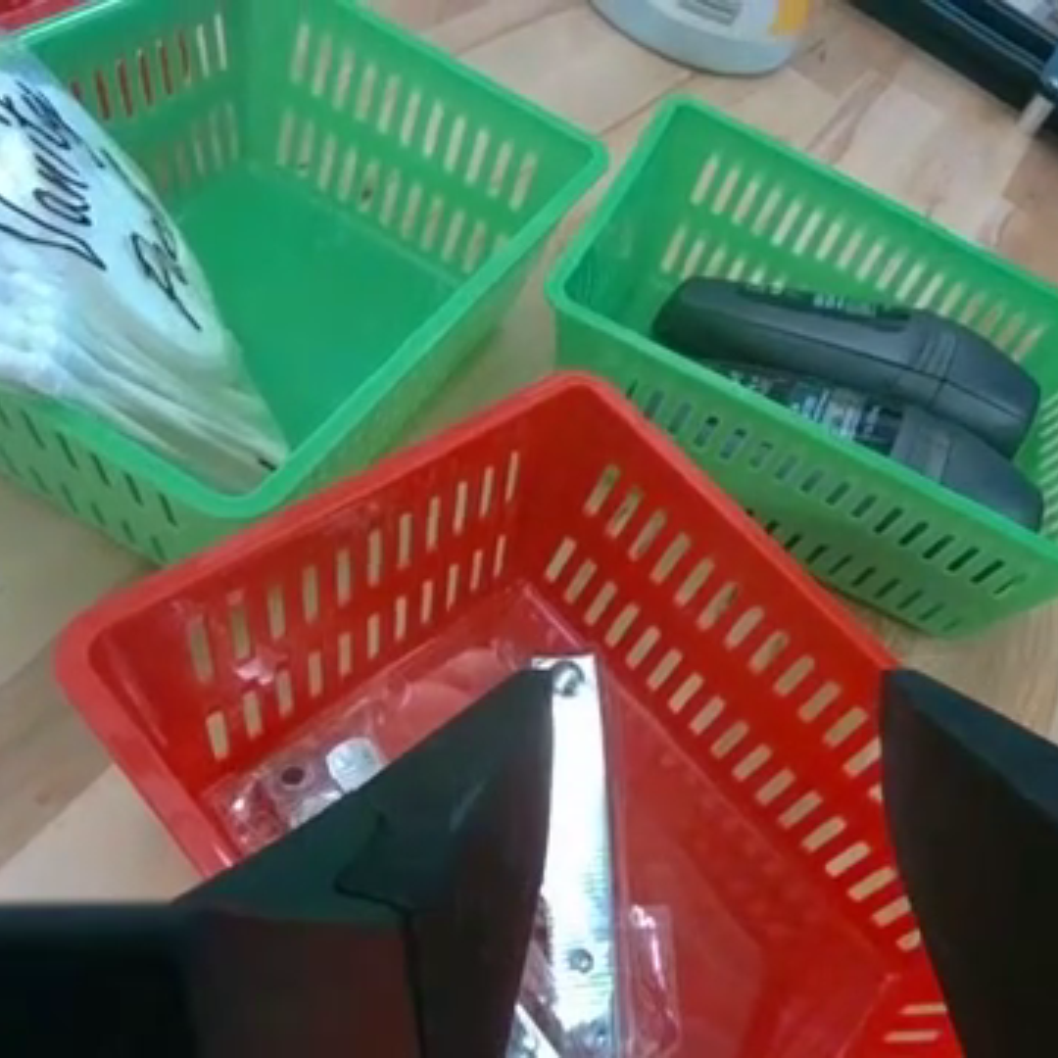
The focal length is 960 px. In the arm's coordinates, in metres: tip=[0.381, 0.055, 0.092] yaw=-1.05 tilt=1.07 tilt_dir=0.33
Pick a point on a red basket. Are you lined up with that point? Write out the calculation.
Red basket: pixel (536, 533)
Going straight down, the gripper lands at: (529, 952)
Gap right in the image: about -0.011 m
Gap up in the image: about 0.085 m
Image right, in the arm's axes = (cos(yaw), sin(yaw)) = (cos(-1.05), sin(-1.05)) = (0.498, -0.867)
Image up, in the arm's axes = (-sin(yaw), cos(yaw)) = (0.867, 0.498)
Move = gap right * image right + gap up * image up = -0.011 * (0.498, -0.867) + 0.085 * (0.867, 0.498) = (0.068, 0.052) m
New position = tip + move = (0.381, 0.055) + (0.068, 0.052) = (0.449, 0.107) m
Distance to move = sqrt(0.068^2 + 0.052^2) = 0.086 m
Lined up (within 0.02 m)? 0.086 >= 0.02, so no
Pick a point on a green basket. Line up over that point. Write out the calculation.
Green basket: pixel (727, 207)
Going straight down, the gripper lands at: (529, 952)
Gap right in the image: about 0.034 m
Gap up in the image: about 0.209 m
Image right, in the arm's axes = (cos(yaw), sin(yaw)) = (cos(-1.05), sin(-1.05)) = (0.498, -0.867)
Image up, in the arm's axes = (-sin(yaw), cos(yaw)) = (0.867, 0.498)
Move = gap right * image right + gap up * image up = 0.034 * (0.498, -0.867) + 0.209 * (0.867, 0.498) = (0.198, 0.075) m
New position = tip + move = (0.381, 0.055) + (0.198, 0.075) = (0.579, 0.130) m
Distance to move = sqrt(0.198^2 + 0.075^2) = 0.212 m
Lined up to begin with (within 0.02 m)? 0.212 >= 0.02, so no
